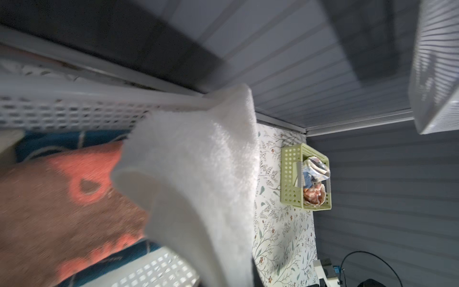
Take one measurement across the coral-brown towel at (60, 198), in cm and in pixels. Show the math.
True size: about 12.3 cm
Edges: (50, 155), (78, 271)
Size in pixels = sqrt((78 - 50)^2 + (271 - 155)^2) = 119 px
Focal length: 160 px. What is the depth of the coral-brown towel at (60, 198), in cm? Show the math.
Distance = focal length * true size / size in pixels = 160 * 12.3 / 119 = 16.5 cm
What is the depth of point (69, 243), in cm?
17.6
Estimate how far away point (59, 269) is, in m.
0.167
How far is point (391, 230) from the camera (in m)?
0.621
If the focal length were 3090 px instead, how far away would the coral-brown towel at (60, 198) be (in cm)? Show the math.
Distance = focal length * true size / size in pixels = 3090 * 12.3 / 119 = 319.4 cm
